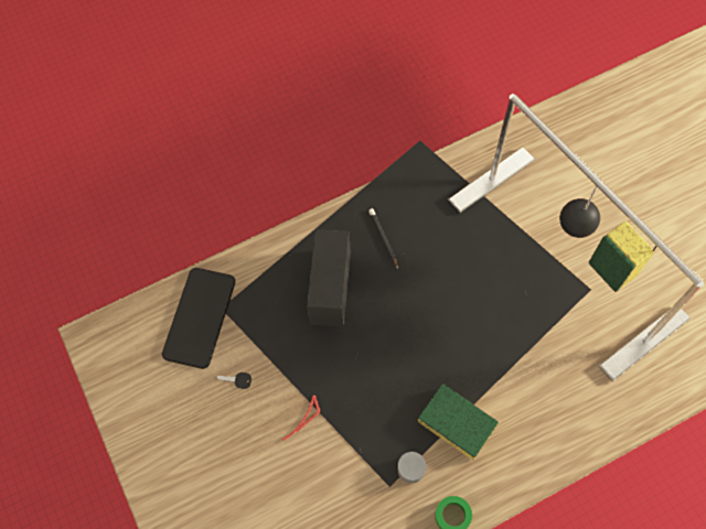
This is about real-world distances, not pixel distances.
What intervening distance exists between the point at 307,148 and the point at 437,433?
4.775 feet

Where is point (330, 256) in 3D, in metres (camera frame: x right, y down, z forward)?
(-0.033, -0.012, 1.268)

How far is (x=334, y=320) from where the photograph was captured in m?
1.282

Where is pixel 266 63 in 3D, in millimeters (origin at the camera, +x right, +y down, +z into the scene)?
(-268, -624, 2660)

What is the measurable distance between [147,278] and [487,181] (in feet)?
4.190

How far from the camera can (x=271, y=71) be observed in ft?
8.689

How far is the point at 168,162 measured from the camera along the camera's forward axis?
2526 millimetres

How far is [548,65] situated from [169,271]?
1.303 meters

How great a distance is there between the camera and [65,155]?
100.10 inches

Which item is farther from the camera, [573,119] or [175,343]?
[573,119]

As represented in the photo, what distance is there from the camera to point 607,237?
1122 millimetres

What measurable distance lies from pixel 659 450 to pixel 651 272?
39.15 inches

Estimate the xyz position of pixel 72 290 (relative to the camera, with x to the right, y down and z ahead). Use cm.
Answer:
(-77.5, 7.2, 237.0)

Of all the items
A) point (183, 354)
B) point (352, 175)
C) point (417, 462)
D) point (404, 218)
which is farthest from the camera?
point (352, 175)

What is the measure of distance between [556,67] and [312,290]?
1.671m

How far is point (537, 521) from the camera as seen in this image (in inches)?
82.71

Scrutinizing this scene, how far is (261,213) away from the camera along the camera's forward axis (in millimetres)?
2453

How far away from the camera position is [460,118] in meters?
2.566

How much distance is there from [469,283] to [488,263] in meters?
0.046

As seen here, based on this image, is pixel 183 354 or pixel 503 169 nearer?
pixel 183 354

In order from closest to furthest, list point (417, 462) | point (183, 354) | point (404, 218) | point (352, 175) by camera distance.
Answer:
1. point (417, 462)
2. point (183, 354)
3. point (404, 218)
4. point (352, 175)

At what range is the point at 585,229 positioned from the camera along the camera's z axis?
3.941 ft

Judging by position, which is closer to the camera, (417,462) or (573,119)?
(417,462)
